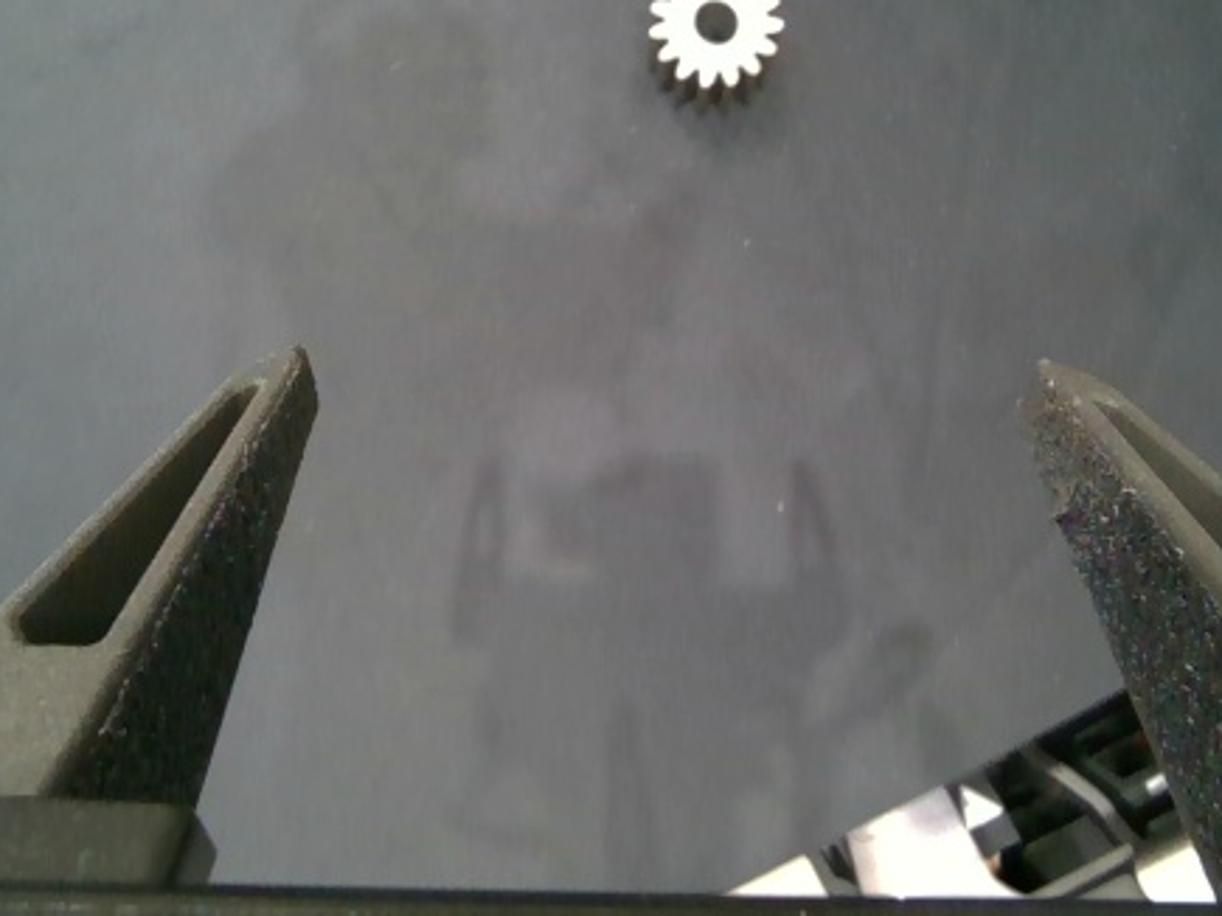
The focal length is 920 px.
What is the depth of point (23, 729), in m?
0.068
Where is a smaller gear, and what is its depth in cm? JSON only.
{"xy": [714, 29], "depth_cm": 31.0}
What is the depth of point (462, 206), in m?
0.316
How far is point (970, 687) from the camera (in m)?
0.311
